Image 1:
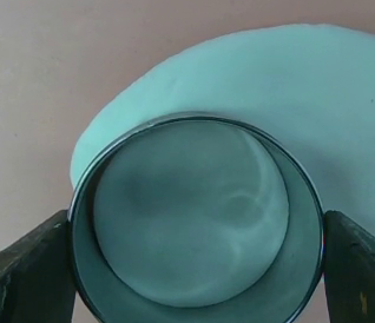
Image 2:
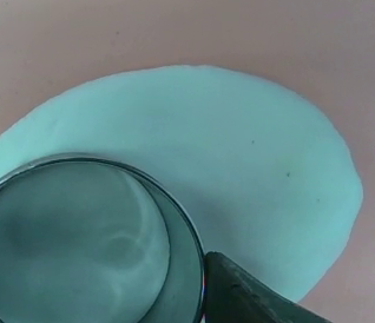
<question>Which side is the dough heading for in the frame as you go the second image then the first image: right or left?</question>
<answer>right</answer>
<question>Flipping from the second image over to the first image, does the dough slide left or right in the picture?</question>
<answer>right</answer>
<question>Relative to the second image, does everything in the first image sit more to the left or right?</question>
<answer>right</answer>
